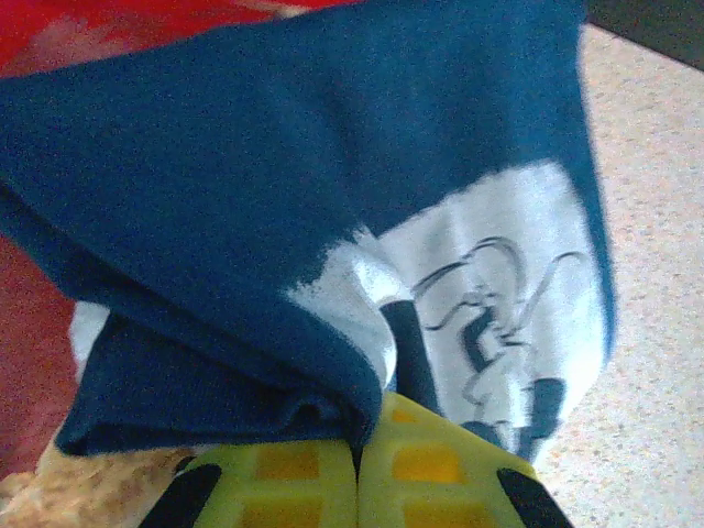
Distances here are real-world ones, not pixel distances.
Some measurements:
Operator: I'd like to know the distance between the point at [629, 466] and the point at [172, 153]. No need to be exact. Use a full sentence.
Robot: From the point at [629, 466] to the point at [172, 153] it is 32 centimeters.
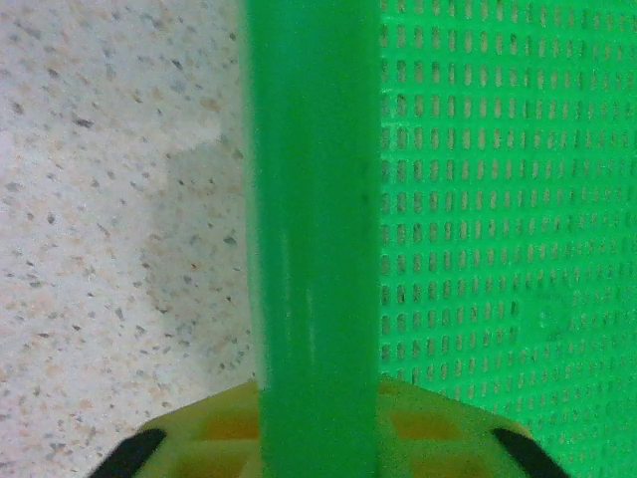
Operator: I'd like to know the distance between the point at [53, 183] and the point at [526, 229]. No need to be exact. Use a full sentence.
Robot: From the point at [53, 183] to the point at [526, 229] it is 17 centimeters.
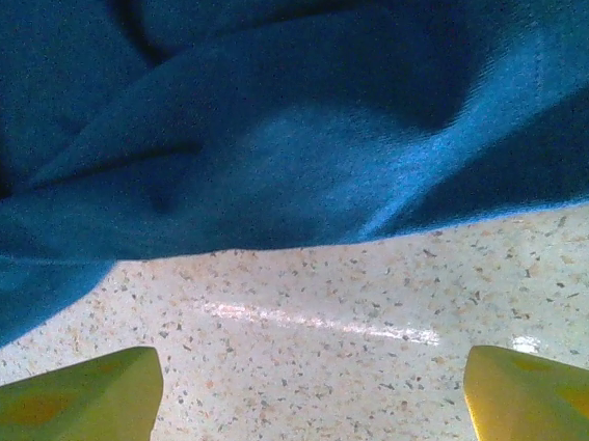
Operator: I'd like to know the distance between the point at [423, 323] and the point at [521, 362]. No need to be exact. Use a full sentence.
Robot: From the point at [423, 323] to the point at [521, 362] it is 6 centimeters.
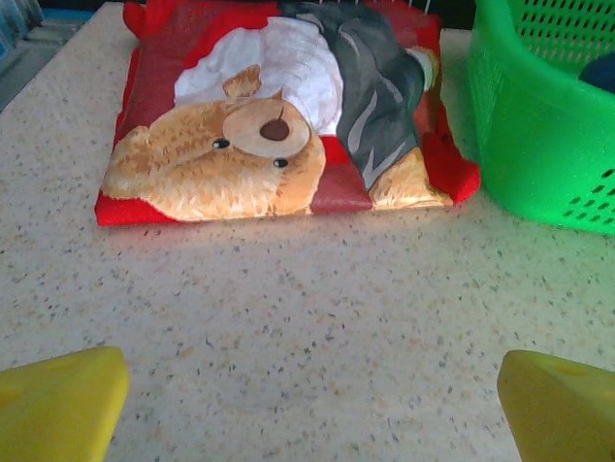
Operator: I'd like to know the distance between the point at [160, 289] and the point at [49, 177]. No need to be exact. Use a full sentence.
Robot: From the point at [160, 289] to the point at [49, 177] it is 12 centimeters.
